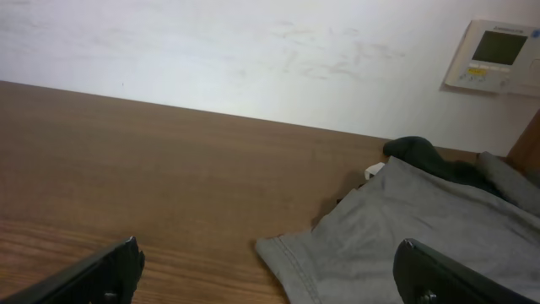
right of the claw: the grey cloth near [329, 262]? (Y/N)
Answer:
Y
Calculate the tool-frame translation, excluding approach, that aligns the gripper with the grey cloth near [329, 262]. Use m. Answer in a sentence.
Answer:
The in-plane displacement from the gripper axis to the grey cloth near [329, 262] amounts to 0.066 meters to the right and 0.162 meters down.
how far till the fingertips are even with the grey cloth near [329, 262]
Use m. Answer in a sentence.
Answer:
Moving straight along its axis, the tool tip reaches the level of the grey cloth near [329, 262] after 0.149 meters.
